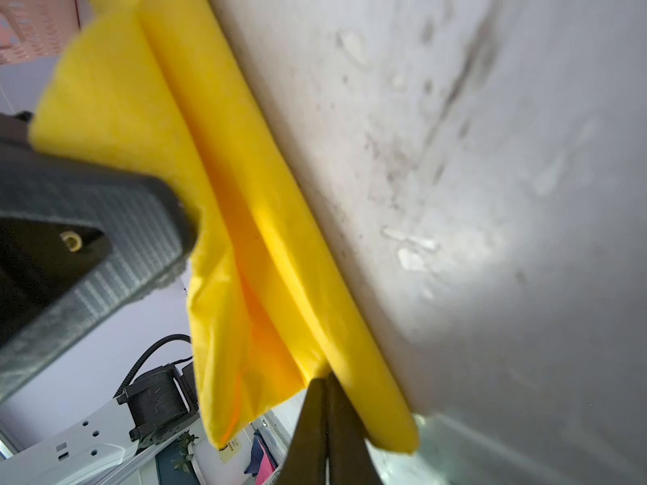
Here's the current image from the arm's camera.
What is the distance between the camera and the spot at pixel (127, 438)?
approximately 34.5 cm
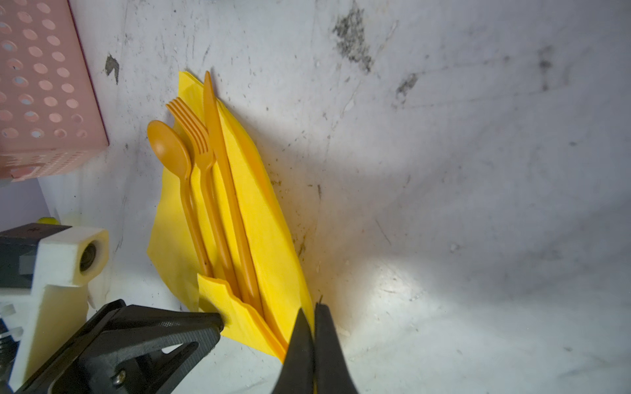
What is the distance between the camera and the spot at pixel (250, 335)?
approximately 15.3 cm
